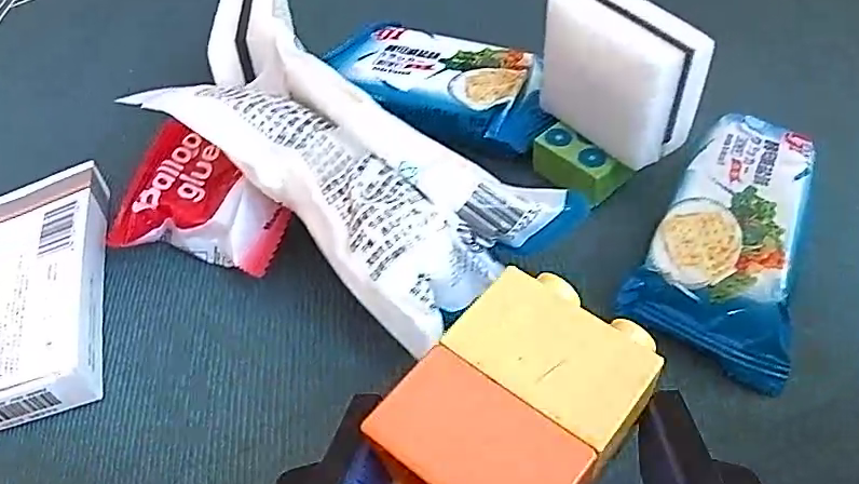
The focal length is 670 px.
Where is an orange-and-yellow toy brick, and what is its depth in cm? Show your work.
Position in the image: (503, 424)
Edge pixels: (434, 349), (600, 467)
Span in the image = √((600 - 434)² + (467 - 349)²) = 204 px
Real span ≈ 3.2 cm
Depth = focal length · real span / span in the image = 670 · 3.2 / 204 = 10.5 cm
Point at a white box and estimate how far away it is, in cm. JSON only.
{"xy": [23, 351], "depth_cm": 16.5}
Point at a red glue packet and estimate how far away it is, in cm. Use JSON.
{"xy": [191, 200], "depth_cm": 20.3}
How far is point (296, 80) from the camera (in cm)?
18.9
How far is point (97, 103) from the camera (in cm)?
28.3
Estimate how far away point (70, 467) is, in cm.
16.2
